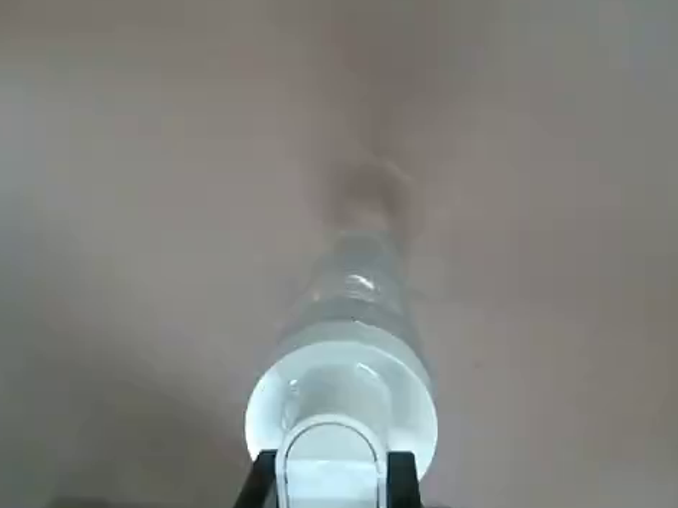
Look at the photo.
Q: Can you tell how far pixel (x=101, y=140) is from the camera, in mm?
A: 426 millimeters.
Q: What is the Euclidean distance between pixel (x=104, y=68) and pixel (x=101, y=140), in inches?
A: About 2.0 inches apart.
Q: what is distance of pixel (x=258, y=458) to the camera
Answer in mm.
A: 143 millimeters from the camera.
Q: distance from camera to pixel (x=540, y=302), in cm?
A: Somewhere near 42.6 centimeters.
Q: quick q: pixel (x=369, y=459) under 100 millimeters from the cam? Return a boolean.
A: False
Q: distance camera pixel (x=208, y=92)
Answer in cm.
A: It's about 41.3 centimeters away.
